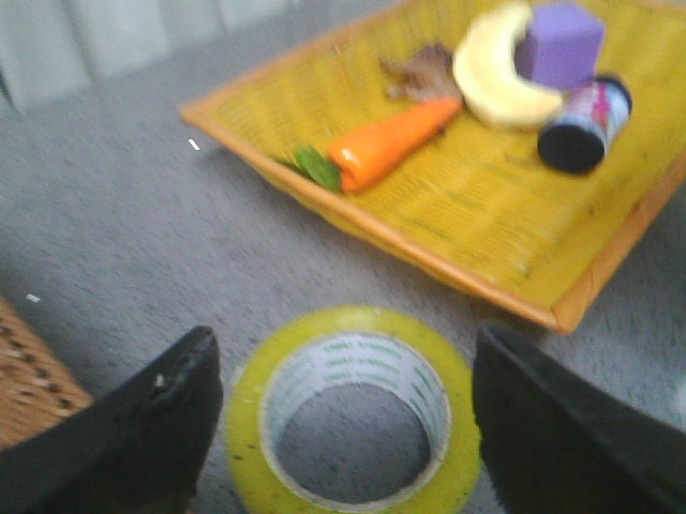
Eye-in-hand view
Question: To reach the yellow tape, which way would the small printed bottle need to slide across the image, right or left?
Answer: left

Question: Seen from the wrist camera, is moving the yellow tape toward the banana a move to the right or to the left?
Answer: right

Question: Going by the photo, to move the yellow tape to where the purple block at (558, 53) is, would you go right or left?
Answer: right

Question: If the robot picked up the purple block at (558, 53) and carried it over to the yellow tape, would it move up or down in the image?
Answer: down

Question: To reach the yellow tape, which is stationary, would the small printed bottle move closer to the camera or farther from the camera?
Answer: closer

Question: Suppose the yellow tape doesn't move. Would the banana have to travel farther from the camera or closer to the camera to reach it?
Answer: closer

